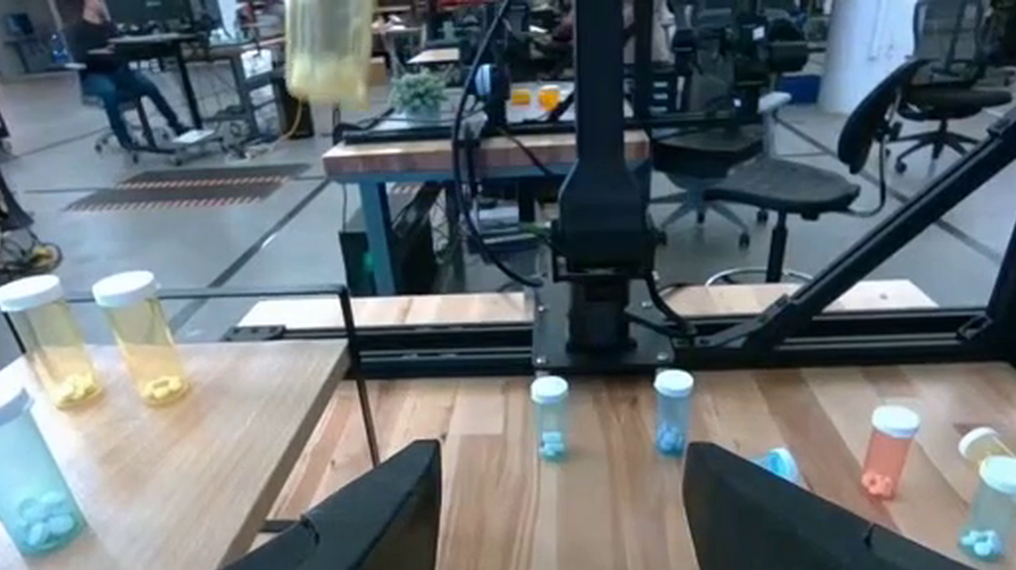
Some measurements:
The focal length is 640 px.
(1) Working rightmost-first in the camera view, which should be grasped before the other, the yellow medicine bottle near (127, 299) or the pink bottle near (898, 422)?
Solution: the pink bottle
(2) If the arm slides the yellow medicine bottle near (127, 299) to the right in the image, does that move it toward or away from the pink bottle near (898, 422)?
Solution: toward
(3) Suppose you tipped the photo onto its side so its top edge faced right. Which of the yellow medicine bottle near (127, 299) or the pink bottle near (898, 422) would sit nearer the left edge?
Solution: the pink bottle
